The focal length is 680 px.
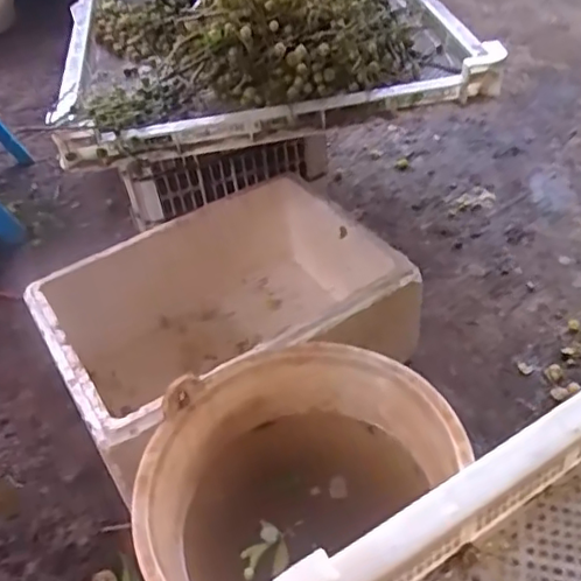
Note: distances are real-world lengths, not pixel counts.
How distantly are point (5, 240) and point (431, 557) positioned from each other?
3.852ft

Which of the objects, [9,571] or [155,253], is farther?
[155,253]

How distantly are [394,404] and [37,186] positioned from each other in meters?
1.10

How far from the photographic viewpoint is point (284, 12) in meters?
0.87

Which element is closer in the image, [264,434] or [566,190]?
[264,434]

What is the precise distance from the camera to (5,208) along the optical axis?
4.744 ft

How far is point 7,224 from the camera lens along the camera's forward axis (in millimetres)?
1428

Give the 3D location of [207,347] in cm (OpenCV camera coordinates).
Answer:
(-13.1, 8.7, 106.3)

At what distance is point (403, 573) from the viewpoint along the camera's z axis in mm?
424

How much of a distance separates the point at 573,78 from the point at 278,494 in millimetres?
1228

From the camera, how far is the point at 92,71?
1.06 metres

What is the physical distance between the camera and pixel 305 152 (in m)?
1.13

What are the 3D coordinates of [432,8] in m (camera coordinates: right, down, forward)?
(0.214, -0.426, 0.998)

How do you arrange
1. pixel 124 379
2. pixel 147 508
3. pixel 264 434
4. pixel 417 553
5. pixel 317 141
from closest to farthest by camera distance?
pixel 417 553, pixel 147 508, pixel 264 434, pixel 124 379, pixel 317 141

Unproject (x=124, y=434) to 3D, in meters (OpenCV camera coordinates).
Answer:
(-0.180, 0.155, 0.740)

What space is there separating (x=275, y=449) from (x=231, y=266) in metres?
0.40

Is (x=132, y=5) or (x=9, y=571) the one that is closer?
(x=9, y=571)

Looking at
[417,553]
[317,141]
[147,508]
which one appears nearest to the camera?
[417,553]

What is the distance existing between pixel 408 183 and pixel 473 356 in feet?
1.45

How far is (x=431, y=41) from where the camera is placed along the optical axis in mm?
981

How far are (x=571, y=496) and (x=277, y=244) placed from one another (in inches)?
27.09

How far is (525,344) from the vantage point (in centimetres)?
99.6

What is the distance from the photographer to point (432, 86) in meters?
0.86
